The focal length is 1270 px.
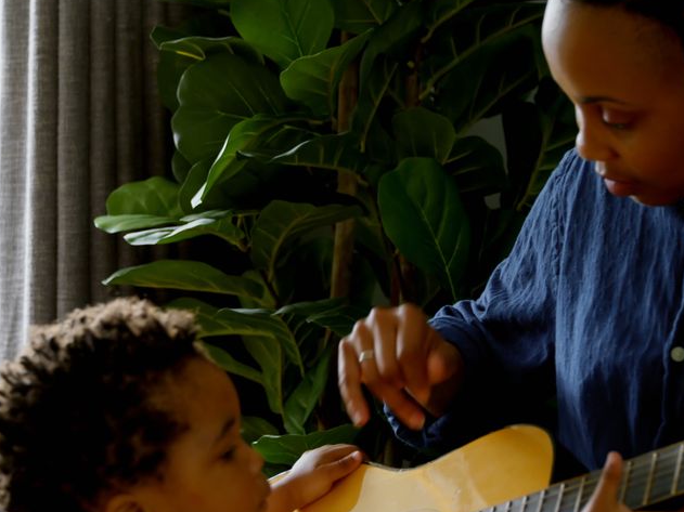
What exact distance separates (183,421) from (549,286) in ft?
1.50

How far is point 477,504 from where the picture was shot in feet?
4.03

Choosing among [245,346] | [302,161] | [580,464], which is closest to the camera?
[580,464]

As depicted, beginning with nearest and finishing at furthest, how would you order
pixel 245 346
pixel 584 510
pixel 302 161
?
pixel 584 510
pixel 302 161
pixel 245 346

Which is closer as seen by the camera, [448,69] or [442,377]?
[442,377]

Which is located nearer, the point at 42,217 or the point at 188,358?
the point at 188,358

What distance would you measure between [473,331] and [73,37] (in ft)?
4.20

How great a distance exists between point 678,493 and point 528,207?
4.21 ft

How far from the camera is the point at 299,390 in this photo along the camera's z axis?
222 centimetres

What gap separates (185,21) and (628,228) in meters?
1.37

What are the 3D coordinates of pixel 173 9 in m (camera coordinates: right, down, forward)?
(-0.33, -0.48, 2.49)

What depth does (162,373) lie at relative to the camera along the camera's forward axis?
1.14 metres

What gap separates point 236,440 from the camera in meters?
1.18

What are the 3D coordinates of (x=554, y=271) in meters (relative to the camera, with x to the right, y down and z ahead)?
(0.23, 0.02, 1.36)

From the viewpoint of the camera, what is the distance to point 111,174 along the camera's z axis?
8.04ft

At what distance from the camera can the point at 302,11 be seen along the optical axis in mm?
2040

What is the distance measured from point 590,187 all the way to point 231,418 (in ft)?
1.47

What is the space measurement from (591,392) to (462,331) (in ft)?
0.70

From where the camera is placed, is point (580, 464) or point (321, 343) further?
point (321, 343)

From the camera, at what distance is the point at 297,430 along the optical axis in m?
2.21

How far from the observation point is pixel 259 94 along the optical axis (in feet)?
7.11

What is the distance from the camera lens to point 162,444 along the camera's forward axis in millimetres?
1114

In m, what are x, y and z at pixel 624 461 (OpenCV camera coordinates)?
(0.25, 0.18, 1.10)
